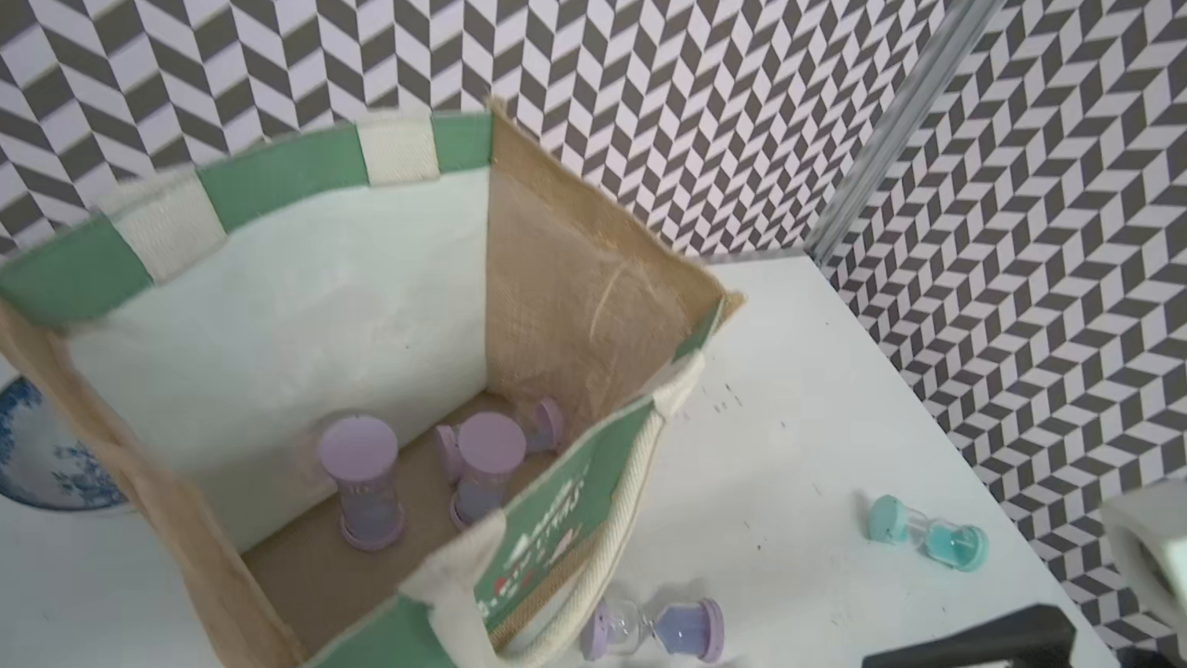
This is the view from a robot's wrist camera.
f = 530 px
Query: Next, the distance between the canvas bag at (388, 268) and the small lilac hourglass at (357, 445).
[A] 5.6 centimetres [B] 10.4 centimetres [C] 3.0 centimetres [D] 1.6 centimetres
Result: [B]
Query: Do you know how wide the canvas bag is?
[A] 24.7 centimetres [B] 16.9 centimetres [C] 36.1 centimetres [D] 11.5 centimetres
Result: [A]
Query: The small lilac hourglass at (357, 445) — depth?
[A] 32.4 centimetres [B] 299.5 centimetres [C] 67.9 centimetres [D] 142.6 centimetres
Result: [A]
